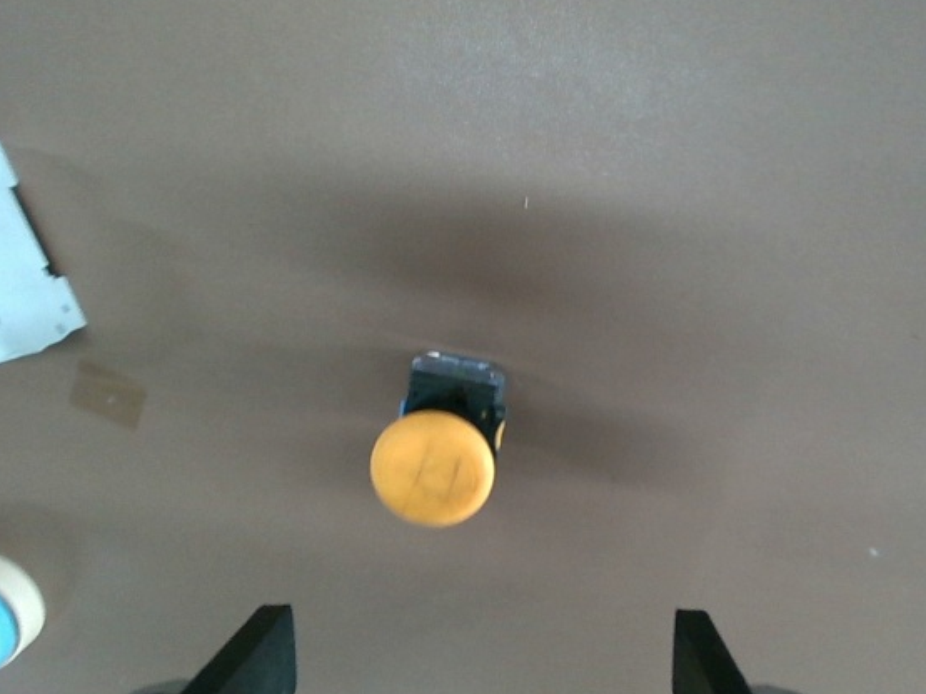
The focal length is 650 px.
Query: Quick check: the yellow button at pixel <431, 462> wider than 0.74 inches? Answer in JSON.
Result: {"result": true}
